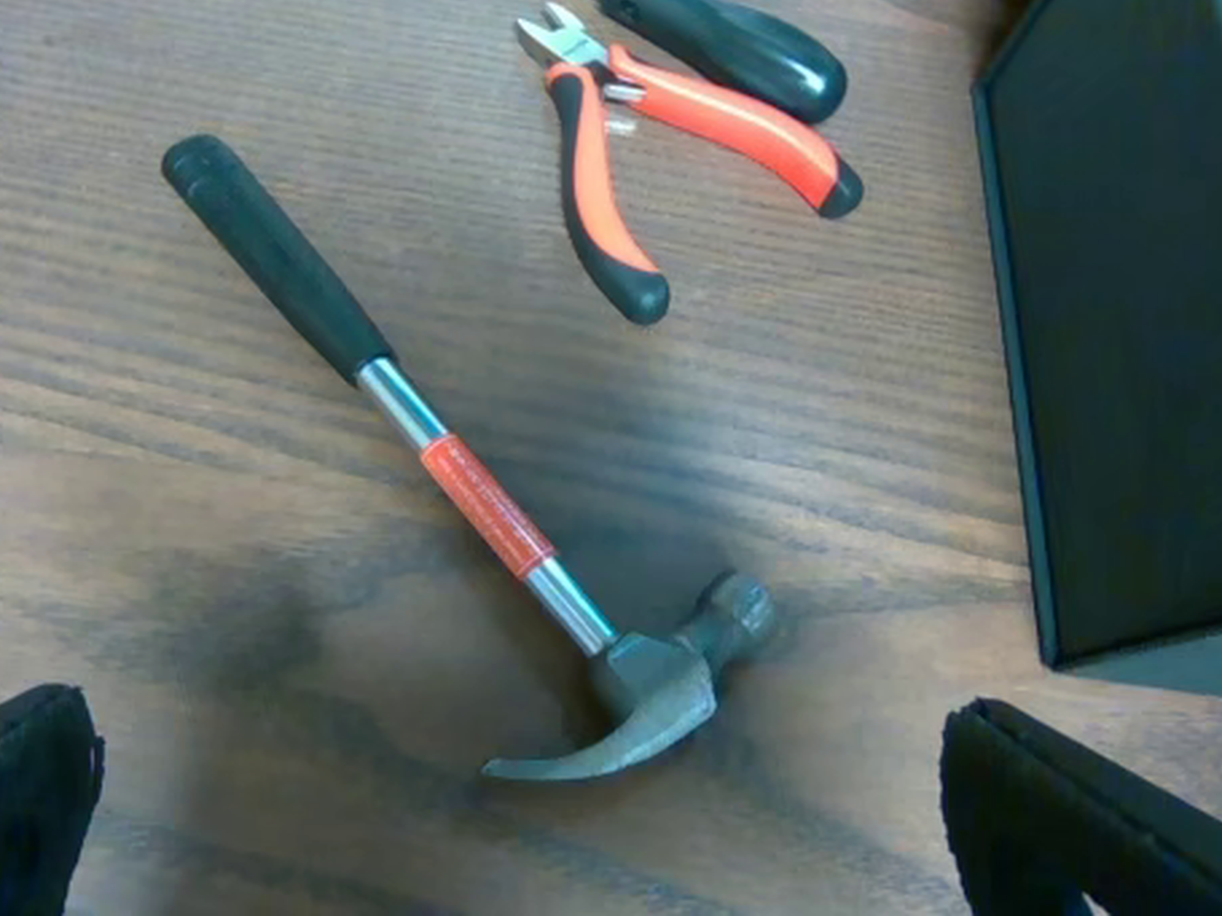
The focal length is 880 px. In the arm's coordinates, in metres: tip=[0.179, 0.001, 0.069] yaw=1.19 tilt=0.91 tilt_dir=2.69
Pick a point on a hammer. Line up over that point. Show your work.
Hammer: pixel (653, 672)
Going straight down, the gripper lands at: (481, 791)
Error right in the picture ≈ 0.032 m
Error up in the picture ≈ 0.020 m
Picture right, in the arm's axes = (cos(yaw), sin(yaw)) = (cos(1.19), sin(1.19)) = (0.372, 0.928)
Picture up, in the arm's axes = (-sin(yaw), cos(yaw)) = (-0.928, 0.372)
Move = error right × picture right + error up × picture up = 0.032 × (0.372, 0.928) + 0.020 × (-0.928, 0.372) = (-0.007, 0.037) m
Goal = tip + move = (0.179, 0.001) + (-0.007, 0.037) = (0.172, 0.038) m
Length of the move = √((-0.007)² + 0.037²) = 0.038 m
Lined up to begin with (within 0.02 m)? 0.038 ≥ 0.02, so no
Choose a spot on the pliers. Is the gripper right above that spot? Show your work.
Pliers: pixel (600, 71)
Going straight down, the gripper lands at: (481, 791)
Error right in the picture ≈ 0.027 m
Error up in the picture ≈ 0.185 m
Picture right, in the arm's axes = (cos(yaw), sin(yaw)) = (cos(1.19), sin(1.19)) = (0.372, 0.928)
Picture up, in the arm's axes = (-sin(yaw), cos(yaw)) = (-0.928, 0.372)
Move = error right × picture right + error up × picture up = 0.027 × (0.372, 0.928) + 0.185 × (-0.928, 0.372) = (-0.162, 0.094) m
Goal = tip + move = (0.179, 0.001) + (-0.162, 0.094) = (0.017, 0.095) m
Length of the move = √((-0.162)² + 0.094²) = 0.187 m
Lined up (within 0.02 m)? 0.187 ≥ 0.02, so no
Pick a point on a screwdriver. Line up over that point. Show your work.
Screwdriver: pixel (737, 44)
Going straight down, the gripper lands at: (481, 791)
Error right in the picture ≈ 0.066 m
Error up in the picture ≈ 0.193 m
Picture right, in the arm's axes = (cos(yaw), sin(yaw)) = (cos(1.19), sin(1.19)) = (0.372, 0.928)
Picture up, in the arm's axes = (-sin(yaw), cos(yaw)) = (-0.928, 0.372)
Move = error right × picture right + error up × picture up = 0.066 × (0.372, 0.928) + 0.193 × (-0.928, 0.372) = (-0.155, 0.133) m
Goal = tip + move = (0.179, 0.001) + (-0.155, 0.133) = (0.024, 0.134) m
Length of the move = √((-0.155)² + 0.133²) = 0.204 m
Lined up to begin with (within 0.02 m)? 0.204 ≥ 0.02, so no
